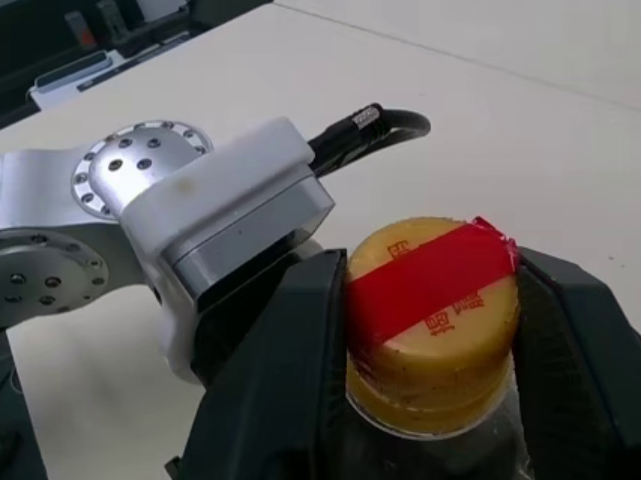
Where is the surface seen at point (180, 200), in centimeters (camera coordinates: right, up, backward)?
(-3.1, 0.9, -13.7)

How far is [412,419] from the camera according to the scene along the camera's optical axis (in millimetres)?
96

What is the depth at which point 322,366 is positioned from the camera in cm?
6.6

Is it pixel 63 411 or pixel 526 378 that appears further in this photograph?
pixel 63 411

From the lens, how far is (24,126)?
2.066 feet

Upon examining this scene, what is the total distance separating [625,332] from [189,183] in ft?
0.329

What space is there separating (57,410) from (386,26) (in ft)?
1.449

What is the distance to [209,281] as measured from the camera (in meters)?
0.141

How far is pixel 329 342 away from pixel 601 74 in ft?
1.369

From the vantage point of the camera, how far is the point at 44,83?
1039 millimetres

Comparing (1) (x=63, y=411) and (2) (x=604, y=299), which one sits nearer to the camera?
(2) (x=604, y=299)

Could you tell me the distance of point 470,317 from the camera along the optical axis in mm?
88

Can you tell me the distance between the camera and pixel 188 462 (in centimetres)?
6.0

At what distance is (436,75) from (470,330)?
41.8 cm

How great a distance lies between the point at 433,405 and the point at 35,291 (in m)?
0.189

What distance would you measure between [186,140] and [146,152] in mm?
16

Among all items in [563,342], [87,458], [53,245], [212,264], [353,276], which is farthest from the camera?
[87,458]

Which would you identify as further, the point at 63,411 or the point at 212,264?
the point at 63,411

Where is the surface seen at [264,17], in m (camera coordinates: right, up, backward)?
(-0.064, 0.264, -0.692)

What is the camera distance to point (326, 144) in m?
0.164

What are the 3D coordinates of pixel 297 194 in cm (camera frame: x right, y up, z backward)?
(-0.5, 1.1, -14.6)

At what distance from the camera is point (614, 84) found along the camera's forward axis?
1.296 feet

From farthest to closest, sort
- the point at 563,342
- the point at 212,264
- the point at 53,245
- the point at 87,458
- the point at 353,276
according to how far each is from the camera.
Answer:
1. the point at 87,458
2. the point at 53,245
3. the point at 212,264
4. the point at 353,276
5. the point at 563,342
